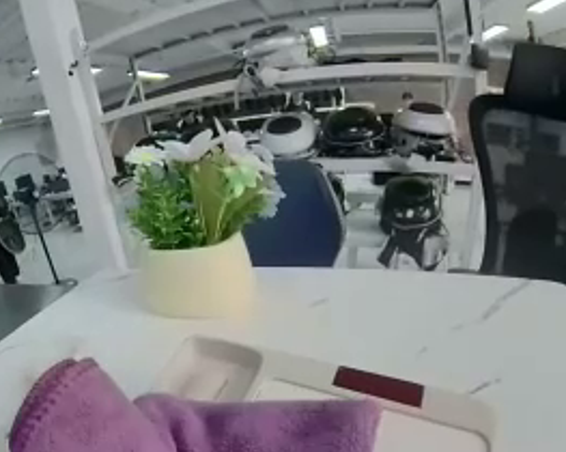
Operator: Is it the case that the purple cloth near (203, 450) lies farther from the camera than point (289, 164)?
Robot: No
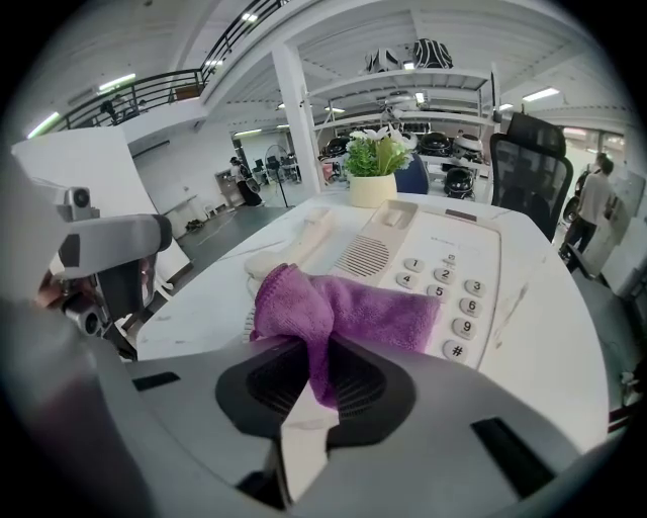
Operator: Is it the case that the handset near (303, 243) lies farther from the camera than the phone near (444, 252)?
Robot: Yes
